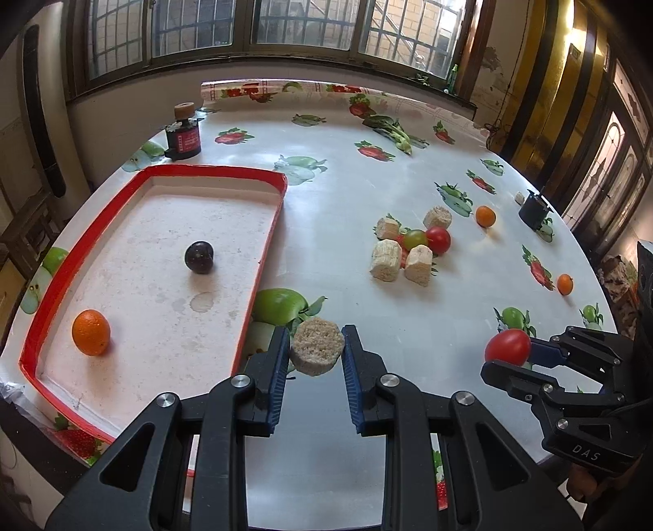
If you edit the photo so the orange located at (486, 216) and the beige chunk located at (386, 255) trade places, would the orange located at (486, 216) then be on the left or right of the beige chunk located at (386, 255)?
left
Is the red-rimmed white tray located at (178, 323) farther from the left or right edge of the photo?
right
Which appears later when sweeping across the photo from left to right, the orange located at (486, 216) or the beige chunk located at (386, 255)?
the orange
